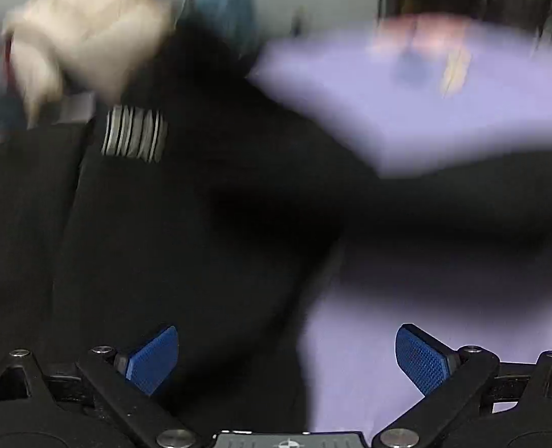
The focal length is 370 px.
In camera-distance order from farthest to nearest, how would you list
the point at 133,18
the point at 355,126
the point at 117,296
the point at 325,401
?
1. the point at 133,18
2. the point at 355,126
3. the point at 117,296
4. the point at 325,401

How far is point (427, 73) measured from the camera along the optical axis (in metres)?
0.379

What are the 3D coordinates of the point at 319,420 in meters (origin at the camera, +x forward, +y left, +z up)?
(0.208, -0.026, -0.120)

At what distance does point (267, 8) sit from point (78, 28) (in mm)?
816

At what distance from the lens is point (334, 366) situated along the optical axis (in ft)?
0.751

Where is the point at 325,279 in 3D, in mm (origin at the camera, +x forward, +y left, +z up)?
(265, -35, -39)

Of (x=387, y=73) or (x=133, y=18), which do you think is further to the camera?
(x=133, y=18)

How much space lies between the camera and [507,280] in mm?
235

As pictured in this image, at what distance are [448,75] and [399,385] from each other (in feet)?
1.081

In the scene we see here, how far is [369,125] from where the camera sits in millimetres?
357

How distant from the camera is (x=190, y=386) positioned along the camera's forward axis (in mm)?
224

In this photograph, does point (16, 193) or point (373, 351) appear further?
point (16, 193)

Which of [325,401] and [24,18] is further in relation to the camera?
[24,18]

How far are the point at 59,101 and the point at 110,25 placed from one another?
21.8cm

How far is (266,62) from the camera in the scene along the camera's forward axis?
0.485 metres

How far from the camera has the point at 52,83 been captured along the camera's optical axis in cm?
70.1

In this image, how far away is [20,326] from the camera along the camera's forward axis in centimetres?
27.9

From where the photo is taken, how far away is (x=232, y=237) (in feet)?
0.922

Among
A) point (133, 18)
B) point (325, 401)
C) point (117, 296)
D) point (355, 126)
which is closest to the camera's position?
point (325, 401)

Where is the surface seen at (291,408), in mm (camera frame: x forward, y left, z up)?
(215, -9, -114)

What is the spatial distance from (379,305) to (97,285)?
0.216 metres

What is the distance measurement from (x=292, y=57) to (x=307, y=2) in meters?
0.947

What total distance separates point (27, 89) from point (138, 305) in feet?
2.599
